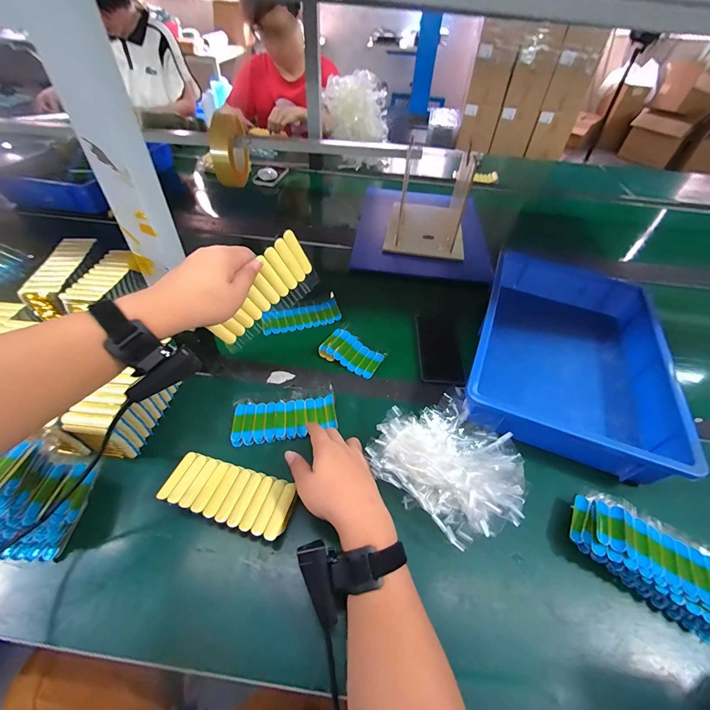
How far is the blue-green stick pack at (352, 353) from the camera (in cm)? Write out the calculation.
Opposite edges: (325, 339), (376, 372)
Actual size across the view ≈ 10.7 cm
Size in pixels = √((376 − 325)² + (372 − 339)²) = 61 px
Focal length ≈ 340 px
Depth = focal length × actual size / size in pixels = 340 × 10.7 / 61 = 59.6 cm
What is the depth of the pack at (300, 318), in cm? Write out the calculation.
Opposite edges: (260, 327), (339, 308)
Actual size across the view ≈ 15.9 cm
Size in pixels = √((339 − 260)² + (327 − 308)²) = 81 px
Depth = focal length × actual size / size in pixels = 340 × 15.9 / 81 = 66.7 cm
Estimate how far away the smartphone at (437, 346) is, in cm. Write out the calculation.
Opposite edges: (437, 317), (443, 384)
Actual size across the view ≈ 12.3 cm
Size in pixels = √((443 − 437)² + (384 − 317)²) = 67 px
Depth = focal length × actual size / size in pixels = 340 × 12.3 / 67 = 62.4 cm
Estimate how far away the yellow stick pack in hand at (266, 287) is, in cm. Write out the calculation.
Opposite edges: (213, 335), (305, 252)
Actual size across the view ≈ 15.6 cm
Size in pixels = √((305 − 213)² + (335 − 252)²) = 124 px
Depth = focal length × actual size / size in pixels = 340 × 15.6 / 124 = 42.8 cm
